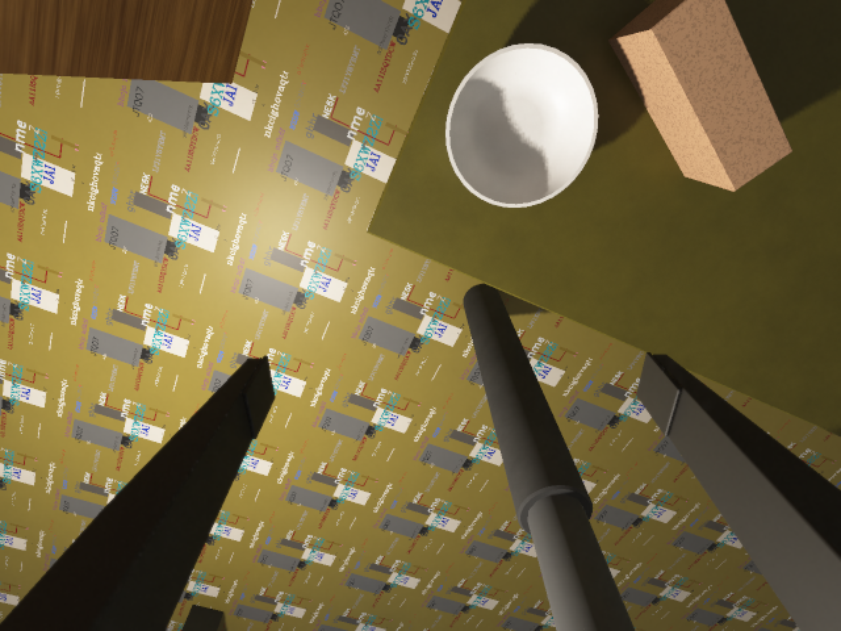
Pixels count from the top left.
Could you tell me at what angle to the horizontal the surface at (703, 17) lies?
0 degrees
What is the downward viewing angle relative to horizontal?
64 degrees
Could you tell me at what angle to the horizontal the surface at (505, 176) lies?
38 degrees
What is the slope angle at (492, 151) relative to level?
1 degree
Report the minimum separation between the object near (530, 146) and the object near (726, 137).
3.4 cm
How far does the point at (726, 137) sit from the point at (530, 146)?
13.6 cm
